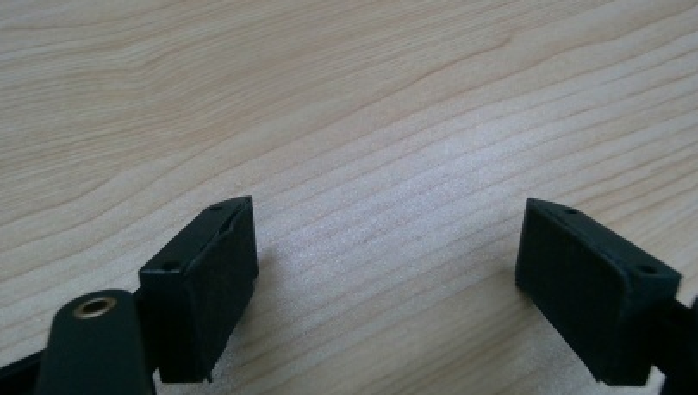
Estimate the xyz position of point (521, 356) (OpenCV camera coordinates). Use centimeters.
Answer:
(4.3, 4.0, 9.3)

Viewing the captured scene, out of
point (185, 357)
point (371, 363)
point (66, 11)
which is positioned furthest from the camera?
point (66, 11)

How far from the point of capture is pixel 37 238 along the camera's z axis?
0.11 metres

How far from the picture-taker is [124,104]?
5.31 inches

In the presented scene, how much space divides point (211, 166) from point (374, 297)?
2.64 inches

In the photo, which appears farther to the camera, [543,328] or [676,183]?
[676,183]

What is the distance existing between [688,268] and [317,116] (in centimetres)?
12.1

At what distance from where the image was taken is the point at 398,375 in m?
0.09

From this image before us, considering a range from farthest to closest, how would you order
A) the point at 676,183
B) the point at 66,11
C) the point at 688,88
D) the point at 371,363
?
the point at 66,11, the point at 688,88, the point at 676,183, the point at 371,363

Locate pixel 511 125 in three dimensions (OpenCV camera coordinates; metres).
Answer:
(0.057, -0.025, 0.130)

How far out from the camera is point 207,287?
0.07m

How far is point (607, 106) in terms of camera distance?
0.441 feet

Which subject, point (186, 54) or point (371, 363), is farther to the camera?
point (186, 54)

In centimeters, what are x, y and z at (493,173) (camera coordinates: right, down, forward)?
(4.7, -0.8, 12.0)

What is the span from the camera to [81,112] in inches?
5.23

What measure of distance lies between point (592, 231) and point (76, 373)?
0.09m

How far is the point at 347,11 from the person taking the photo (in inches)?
6.37

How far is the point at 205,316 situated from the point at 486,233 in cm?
7.9

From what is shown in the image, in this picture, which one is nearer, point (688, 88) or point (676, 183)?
point (676, 183)

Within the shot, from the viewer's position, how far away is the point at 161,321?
0.06 metres

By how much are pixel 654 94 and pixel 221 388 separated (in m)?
0.17

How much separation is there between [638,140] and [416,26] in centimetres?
9.3

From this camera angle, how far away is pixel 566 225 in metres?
0.07
